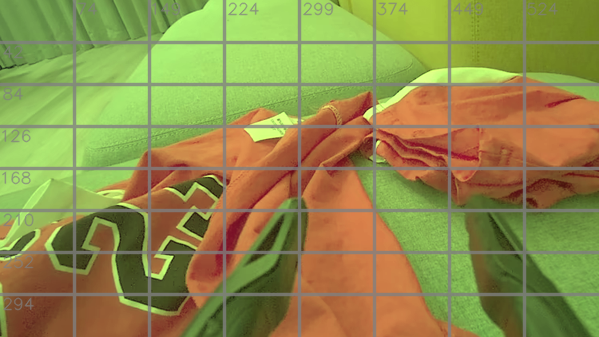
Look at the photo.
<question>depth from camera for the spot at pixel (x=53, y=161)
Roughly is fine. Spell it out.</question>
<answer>One hundred fifty-eight centimetres.</answer>
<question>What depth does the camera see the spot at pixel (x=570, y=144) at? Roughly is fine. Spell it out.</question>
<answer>Nineteen centimetres.</answer>
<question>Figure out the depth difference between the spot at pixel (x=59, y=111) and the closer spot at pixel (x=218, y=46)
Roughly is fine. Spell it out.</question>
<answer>One hundred thirty-three centimetres.</answer>
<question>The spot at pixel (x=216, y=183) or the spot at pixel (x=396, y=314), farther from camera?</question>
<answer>The spot at pixel (x=216, y=183).</answer>
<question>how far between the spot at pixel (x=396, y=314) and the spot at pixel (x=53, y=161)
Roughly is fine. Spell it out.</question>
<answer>One hundred sixty-eight centimetres.</answer>
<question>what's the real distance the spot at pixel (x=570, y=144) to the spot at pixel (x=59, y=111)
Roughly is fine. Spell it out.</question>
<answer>Two hundred thirty-six centimetres.</answer>
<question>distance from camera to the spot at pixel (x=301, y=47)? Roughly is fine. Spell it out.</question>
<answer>Seventy-two centimetres.</answer>
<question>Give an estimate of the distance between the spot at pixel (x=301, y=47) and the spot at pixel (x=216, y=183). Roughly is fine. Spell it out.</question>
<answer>Fifty-one centimetres.</answer>
